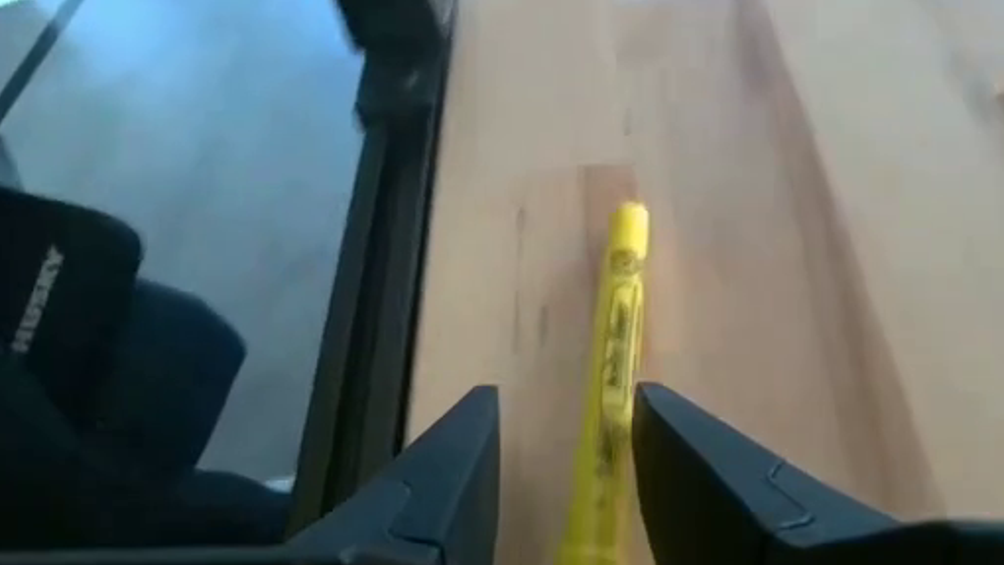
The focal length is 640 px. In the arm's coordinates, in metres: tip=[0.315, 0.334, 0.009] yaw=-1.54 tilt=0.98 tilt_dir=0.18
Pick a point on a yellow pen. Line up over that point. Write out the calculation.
Yellow pen: pixel (613, 378)
Where the gripper would land: (572, 435)
Error right in the image: about 0.008 m
Error up in the image: about 0.009 m
Image right, in the arm's axes = (cos(yaw), sin(yaw)) = (cos(-1.54), sin(-1.54)) = (0.031, -1.000)
Image up, in the arm's axes = (-sin(yaw), cos(yaw)) = (1.000, 0.031)
Move = error right * image right + error up * image up = 0.008 * (0.031, -1.000) + 0.009 * (1.000, 0.031) = (0.009, -0.008) m
New position = tip + move = (0.315, 0.334) + (0.009, -0.008) = (0.324, 0.326) m
Distance to move = sqrt(0.009^2 + (-0.008)^2) = 0.012 m
Already lined up (within 0.02 m)? 0.012 < 0.02, so yes
